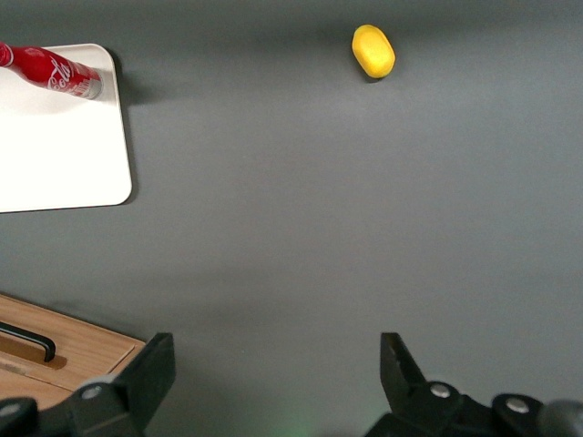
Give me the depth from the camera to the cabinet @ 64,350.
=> 0.580 m
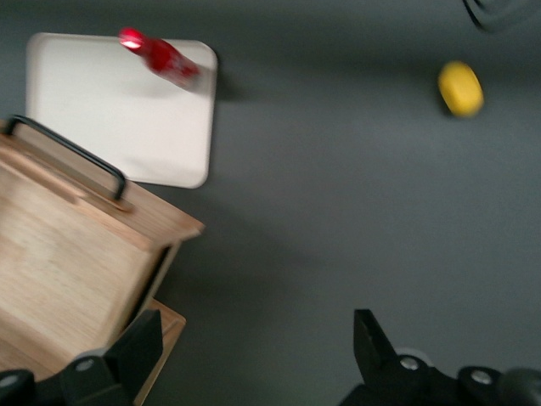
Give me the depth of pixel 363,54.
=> 0.568 m
